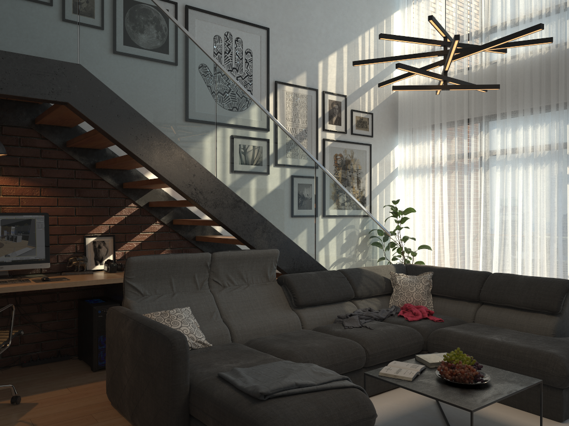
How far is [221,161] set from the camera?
13.0ft

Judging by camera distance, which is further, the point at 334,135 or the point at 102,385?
the point at 334,135

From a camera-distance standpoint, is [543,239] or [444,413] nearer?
[444,413]

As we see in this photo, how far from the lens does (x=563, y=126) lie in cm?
520

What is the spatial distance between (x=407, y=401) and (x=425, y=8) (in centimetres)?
528

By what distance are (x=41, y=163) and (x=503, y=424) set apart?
13.1 feet

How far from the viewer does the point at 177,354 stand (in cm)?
251

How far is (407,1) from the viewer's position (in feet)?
22.6

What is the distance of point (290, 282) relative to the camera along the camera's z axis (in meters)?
4.01

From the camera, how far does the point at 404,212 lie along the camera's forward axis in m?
6.51

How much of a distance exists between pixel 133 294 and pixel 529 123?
462 cm

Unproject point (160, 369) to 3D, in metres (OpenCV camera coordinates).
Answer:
(-0.65, 0.82, 2.57)

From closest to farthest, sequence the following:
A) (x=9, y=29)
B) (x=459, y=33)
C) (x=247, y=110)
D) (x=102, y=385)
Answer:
(x=9, y=29) → (x=102, y=385) → (x=247, y=110) → (x=459, y=33)

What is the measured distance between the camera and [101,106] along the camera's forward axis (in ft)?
11.0

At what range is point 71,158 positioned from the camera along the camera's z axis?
439 centimetres

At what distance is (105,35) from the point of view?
3.42m

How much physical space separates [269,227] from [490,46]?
227 cm

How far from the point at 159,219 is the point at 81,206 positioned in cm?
74

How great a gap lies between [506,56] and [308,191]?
3069 millimetres

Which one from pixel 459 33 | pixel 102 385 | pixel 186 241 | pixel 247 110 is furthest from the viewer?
pixel 459 33

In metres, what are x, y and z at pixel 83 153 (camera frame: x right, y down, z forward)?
(-1.81, -0.53, 4.43)

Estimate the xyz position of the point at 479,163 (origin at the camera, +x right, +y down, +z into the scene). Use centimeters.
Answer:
(241, -61, 607)

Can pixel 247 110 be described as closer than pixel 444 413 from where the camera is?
No
